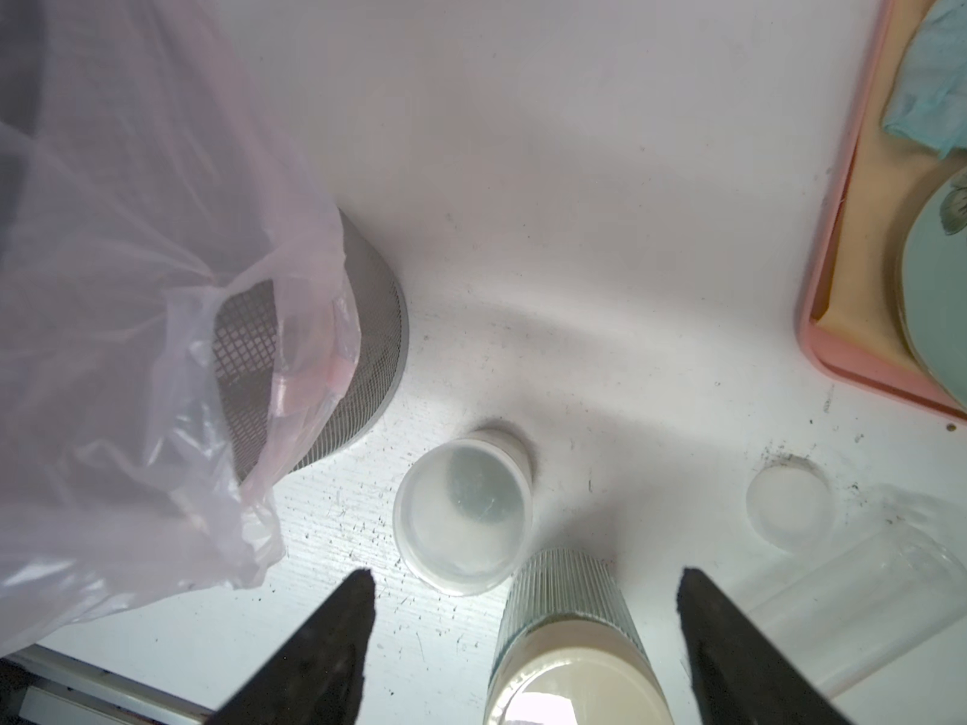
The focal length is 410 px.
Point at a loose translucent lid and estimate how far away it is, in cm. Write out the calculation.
Position in the image: (789, 512)
Opposite edges: (762, 537), (821, 470)
Size in pixels = √((821 − 762)² + (537 − 470)²) = 89 px
True size ≈ 6.4 cm
Distance = focal length × true size ÷ size in pixels = 410 × 6.4 ÷ 89 = 29.5 cm
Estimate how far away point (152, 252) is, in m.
0.080
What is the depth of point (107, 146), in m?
0.073
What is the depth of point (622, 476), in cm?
31.0
